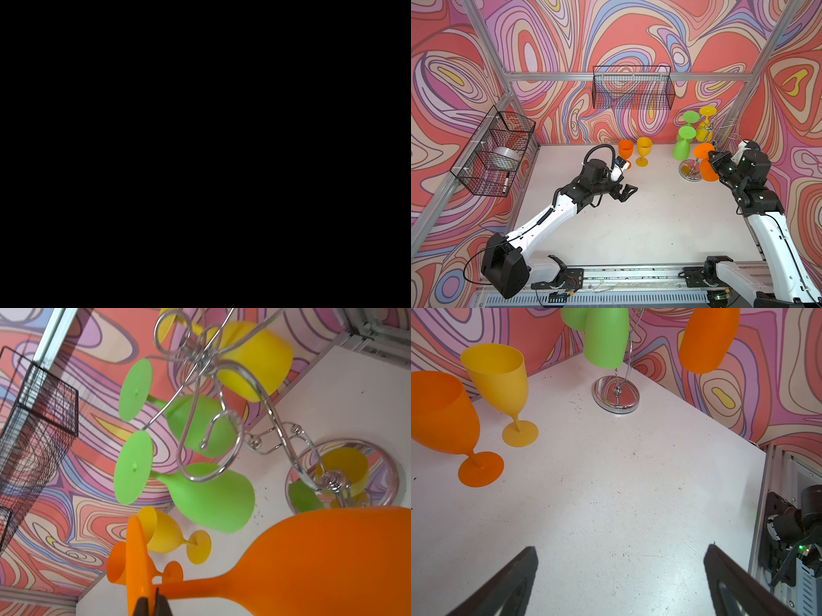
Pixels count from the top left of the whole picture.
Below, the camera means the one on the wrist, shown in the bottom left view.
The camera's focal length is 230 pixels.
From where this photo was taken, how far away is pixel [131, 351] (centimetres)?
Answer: 44.8
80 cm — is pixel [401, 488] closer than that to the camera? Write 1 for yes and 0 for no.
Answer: 1
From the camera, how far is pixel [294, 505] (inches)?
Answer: 17.6
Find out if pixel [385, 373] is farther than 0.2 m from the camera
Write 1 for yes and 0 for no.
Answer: 1
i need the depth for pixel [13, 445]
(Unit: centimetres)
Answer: 40.5
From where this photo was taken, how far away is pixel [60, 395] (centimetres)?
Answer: 43.8
